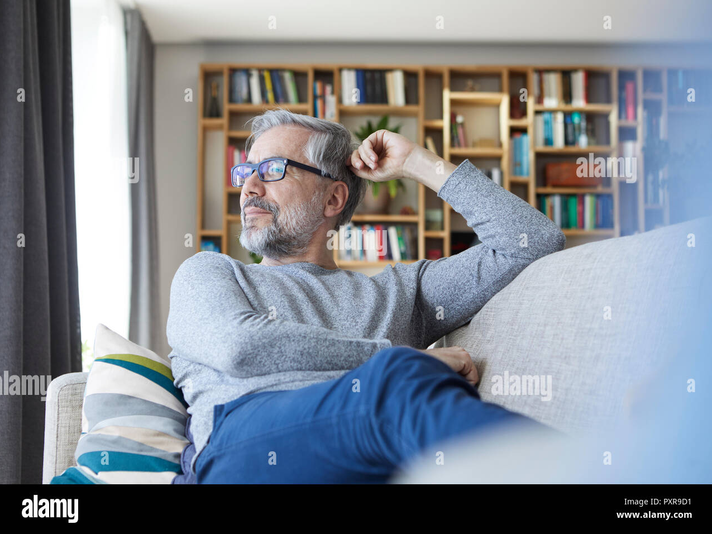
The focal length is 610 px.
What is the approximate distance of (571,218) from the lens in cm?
449

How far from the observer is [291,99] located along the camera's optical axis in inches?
177

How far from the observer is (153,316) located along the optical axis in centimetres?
411

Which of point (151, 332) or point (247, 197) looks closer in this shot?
point (247, 197)

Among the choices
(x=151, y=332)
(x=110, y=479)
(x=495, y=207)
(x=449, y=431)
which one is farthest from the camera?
(x=151, y=332)

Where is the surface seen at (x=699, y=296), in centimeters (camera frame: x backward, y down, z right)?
(-83, 4, 47)

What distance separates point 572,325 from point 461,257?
41cm

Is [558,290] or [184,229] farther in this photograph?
[184,229]

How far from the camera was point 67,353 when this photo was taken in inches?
94.5

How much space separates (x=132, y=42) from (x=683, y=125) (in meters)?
3.92

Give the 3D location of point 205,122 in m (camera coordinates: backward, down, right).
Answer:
(-4.47, -1.06, -1.11)

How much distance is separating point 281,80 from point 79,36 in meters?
1.49

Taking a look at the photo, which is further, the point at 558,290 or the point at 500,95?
the point at 500,95

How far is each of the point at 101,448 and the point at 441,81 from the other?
4193 millimetres

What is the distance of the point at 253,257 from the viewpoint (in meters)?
4.29

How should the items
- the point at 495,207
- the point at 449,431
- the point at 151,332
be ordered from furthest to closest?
the point at 151,332 > the point at 495,207 > the point at 449,431

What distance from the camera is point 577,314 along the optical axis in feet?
3.42

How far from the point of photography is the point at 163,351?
169 inches

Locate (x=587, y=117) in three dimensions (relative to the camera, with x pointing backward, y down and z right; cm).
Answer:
(-467, -116, 179)

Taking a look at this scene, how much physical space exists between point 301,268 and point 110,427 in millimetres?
531

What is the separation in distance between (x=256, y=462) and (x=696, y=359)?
638 millimetres

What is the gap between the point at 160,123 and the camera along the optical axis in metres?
4.63

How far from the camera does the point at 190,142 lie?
4646mm
